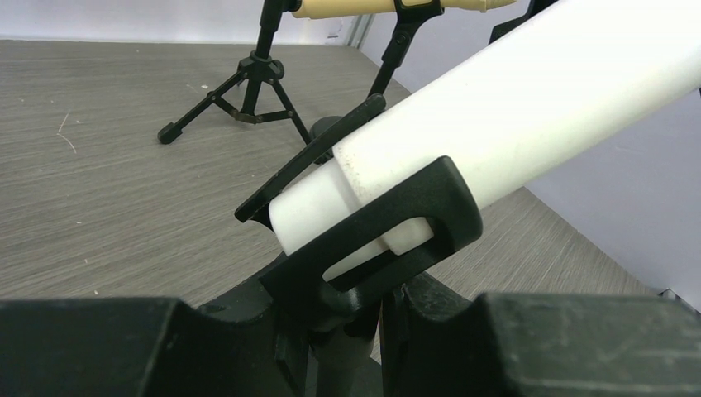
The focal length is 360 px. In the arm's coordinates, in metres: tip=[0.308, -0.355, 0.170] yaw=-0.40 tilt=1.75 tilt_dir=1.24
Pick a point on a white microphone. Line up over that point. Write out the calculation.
White microphone: pixel (597, 62)
Spot straight below the gripper: (263, 389)
Error right in the picture ≈ 0.019 m
Error up in the picture ≈ -0.031 m, ignoring height (the point only appears above the landing spot because of the viewpoint)
Picture right, in the arm's axes = (cos(yaw), sin(yaw)) = (cos(-0.40), sin(-0.40)) = (0.921, -0.389)
Picture up, in the arm's axes = (-sin(yaw), cos(yaw)) = (0.389, 0.921)
Move = error right * picture right + error up * picture up = 0.019 * (0.921, -0.389) + (-0.031) * (0.389, 0.921) = (0.005, -0.036) m
Target = tip + move = (0.308, -0.355) + (0.005, -0.036) = (0.313, -0.391) m
Length of the move = sqrt(0.005^2 + (-0.036)^2) = 0.036 m
Lined up to begin with (within 0.02 m)? 0.036 >= 0.02, so no
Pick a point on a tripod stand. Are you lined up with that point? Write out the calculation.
Tripod stand: pixel (261, 69)
Spot straight below the gripper: (263, 389)
Error right in the picture ≈ -0.075 m
Error up in the picture ≈ 0.262 m
Picture right, in the arm's axes = (cos(yaw), sin(yaw)) = (cos(-0.40), sin(-0.40)) = (0.921, -0.389)
Picture up, in the arm's axes = (-sin(yaw), cos(yaw)) = (0.389, 0.921)
Move = error right * picture right + error up * picture up = -0.075 * (0.921, -0.389) + 0.262 * (0.389, 0.921) = (0.033, 0.270) m
Target = tip + move = (0.308, -0.355) + (0.033, 0.270) = (0.341, -0.085) m
Length of the move = sqrt(0.033^2 + 0.270^2) = 0.272 m
Lined up (within 0.02 m)? 0.272 >= 0.02, so no
